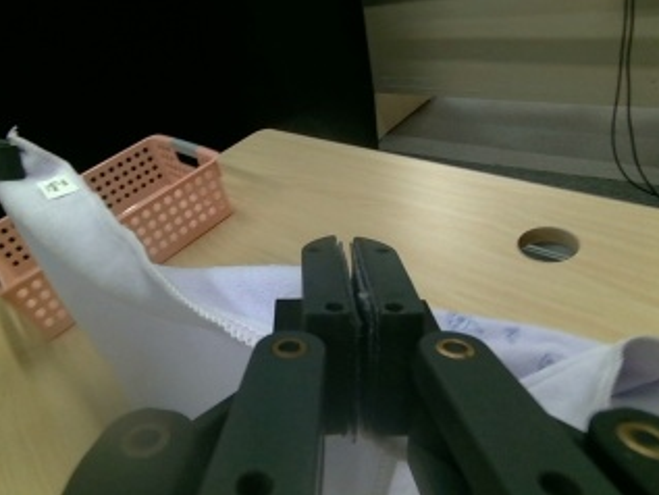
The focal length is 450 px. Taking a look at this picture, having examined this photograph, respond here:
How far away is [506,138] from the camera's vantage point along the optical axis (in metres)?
1.789

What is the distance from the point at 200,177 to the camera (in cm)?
55.1

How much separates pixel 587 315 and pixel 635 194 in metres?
1.254

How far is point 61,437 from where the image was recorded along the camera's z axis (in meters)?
0.376

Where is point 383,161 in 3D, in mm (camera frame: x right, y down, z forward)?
(72, -116, 612)

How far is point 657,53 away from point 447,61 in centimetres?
58.0

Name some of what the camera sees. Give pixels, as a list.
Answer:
- cloth (179, 342)

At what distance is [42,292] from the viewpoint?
462 millimetres

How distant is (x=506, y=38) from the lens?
1374mm

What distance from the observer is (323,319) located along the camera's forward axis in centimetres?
7.7

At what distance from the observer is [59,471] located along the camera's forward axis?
350 mm

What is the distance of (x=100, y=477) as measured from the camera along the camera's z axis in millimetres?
45

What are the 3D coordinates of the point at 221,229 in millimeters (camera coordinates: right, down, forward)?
(-141, -23, 579)

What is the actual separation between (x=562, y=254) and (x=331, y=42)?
1151mm

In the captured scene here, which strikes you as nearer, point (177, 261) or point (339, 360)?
point (339, 360)

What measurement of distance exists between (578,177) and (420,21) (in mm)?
724

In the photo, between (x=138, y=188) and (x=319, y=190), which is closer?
(x=319, y=190)

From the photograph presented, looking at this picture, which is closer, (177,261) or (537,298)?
(537,298)
